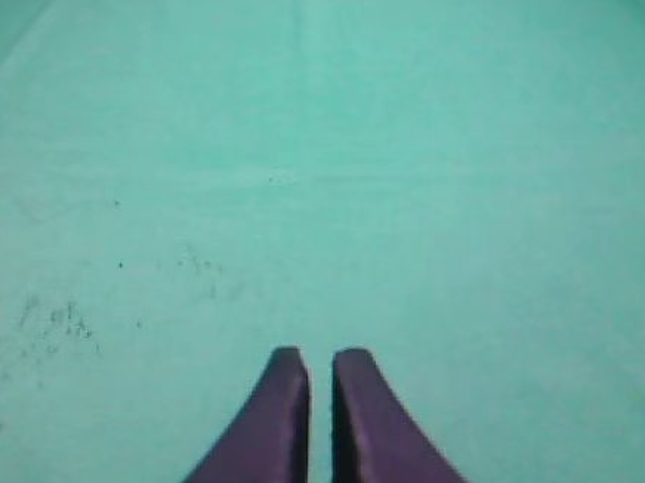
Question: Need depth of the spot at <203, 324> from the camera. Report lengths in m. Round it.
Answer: Approximately 0.32 metres.

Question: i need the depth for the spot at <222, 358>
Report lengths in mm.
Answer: Looks like 301 millimetres.

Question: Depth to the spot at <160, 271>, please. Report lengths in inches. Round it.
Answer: Maybe 14 inches.

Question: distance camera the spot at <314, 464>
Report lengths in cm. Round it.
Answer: I'd estimate 26 centimetres.

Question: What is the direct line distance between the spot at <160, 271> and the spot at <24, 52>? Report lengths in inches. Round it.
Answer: It's about 12 inches.

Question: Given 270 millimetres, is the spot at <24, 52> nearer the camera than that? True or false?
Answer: false

